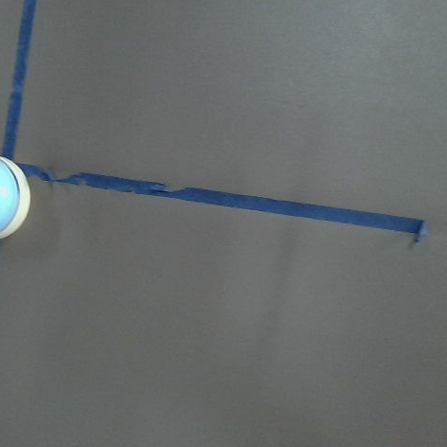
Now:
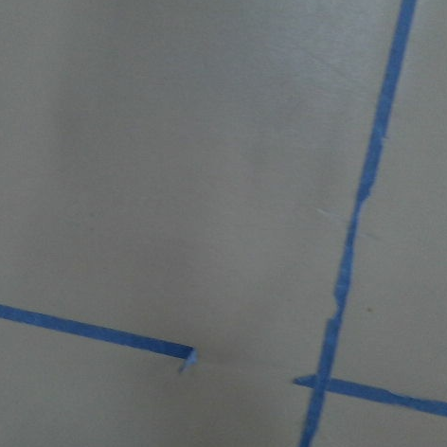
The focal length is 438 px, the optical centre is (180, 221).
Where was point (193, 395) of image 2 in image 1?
[427, 270]
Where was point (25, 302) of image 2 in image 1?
[237, 186]
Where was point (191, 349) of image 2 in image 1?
[421, 223]
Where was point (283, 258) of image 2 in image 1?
out of view
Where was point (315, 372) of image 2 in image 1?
out of view
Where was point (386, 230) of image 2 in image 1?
out of view
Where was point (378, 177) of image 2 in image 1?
out of view
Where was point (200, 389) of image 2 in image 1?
[434, 264]
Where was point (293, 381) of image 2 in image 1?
out of view
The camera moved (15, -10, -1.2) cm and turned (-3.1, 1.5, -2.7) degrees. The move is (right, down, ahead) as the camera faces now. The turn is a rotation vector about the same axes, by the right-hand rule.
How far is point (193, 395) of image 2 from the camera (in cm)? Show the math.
Same point in image 1: (427, 270)
Lens distortion: small
Corrected for the turn = (427, 270) rotated by (3.1, -1.5, 2.7) degrees = (409, 257)
Shift in x = 409 - 193 = 216 px
Pixels from centre = 409 - 180 = 229 px
Depth = (focal length * move right - pixels from centre * move ahead) / shift = (438 * 15 - 229 * (-1.2)) / 216 = (6570 - (-274.8)) / 216 = 6844.8 / 216 = 31.7 cm
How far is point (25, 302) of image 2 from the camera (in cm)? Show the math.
Same point in image 1: (237, 186)
Lens distortion: small
Corrected for the turn = (237, 186) rotated by (3.1, -1.5, 2.7) degrees = (228, 165)
Shift in x = 228 - 25 = 203 px
Pixels from centre = 228 - 180 = 48 px
Depth = (focal length * move right - pixels from centre * move ahead) / shift = (438 * 15 - 48 * (-1.2)) / 203 = (6570 - (-57.6)) / 203 = 6627.6 / 203 = 32.6 cm
